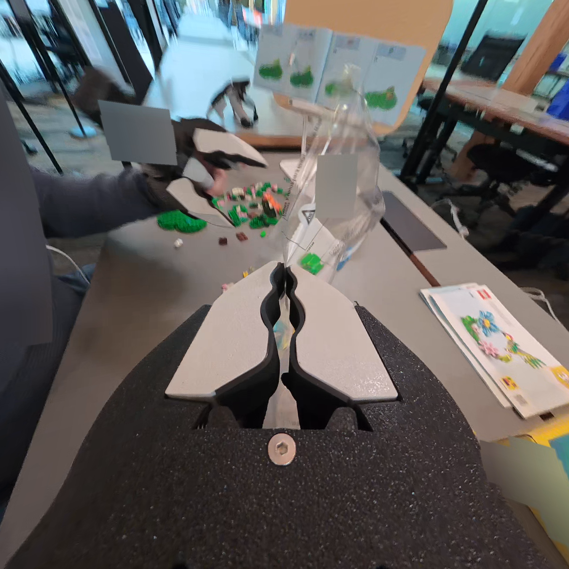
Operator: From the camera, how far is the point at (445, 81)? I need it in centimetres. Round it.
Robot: The camera is 162 centimetres from the point at (445, 81).
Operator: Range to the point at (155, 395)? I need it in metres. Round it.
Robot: It's roughly 0.06 metres from the lens.
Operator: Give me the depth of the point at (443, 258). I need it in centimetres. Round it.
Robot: Around 52 centimetres.
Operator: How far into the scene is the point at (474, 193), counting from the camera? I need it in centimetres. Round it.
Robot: Depth: 201 centimetres.
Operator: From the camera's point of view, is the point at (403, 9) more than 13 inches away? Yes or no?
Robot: yes
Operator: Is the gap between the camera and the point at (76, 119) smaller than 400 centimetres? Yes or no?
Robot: yes
